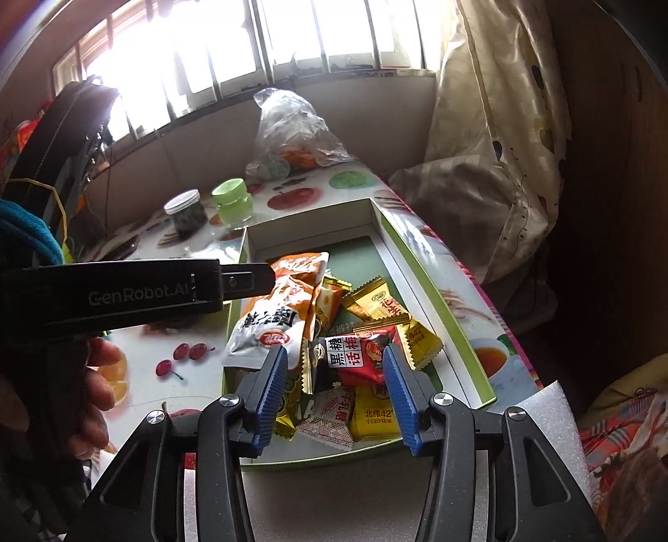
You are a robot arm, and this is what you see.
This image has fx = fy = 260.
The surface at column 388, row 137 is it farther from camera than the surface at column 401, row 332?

yep

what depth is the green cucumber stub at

I can't see the green cucumber stub here.

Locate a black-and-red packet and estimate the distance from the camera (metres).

column 355, row 359, 0.137 m

